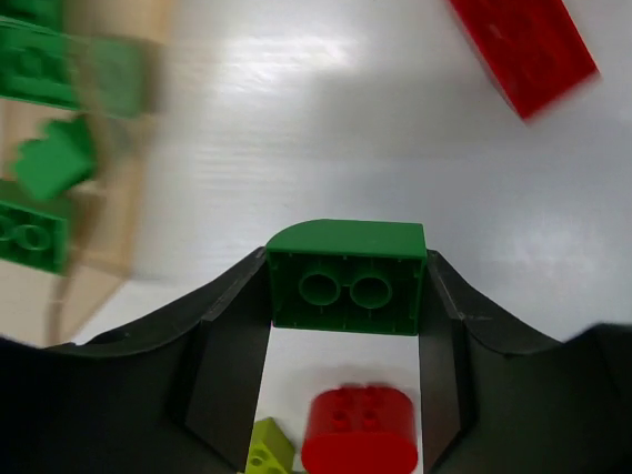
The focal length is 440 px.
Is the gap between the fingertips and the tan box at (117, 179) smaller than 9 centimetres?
nope
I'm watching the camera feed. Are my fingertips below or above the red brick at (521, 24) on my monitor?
below
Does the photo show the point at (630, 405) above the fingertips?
nope
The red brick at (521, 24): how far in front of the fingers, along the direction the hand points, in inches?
2.8 inches
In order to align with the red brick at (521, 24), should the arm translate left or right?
right
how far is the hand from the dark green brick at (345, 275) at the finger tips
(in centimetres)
2.1 centimetres
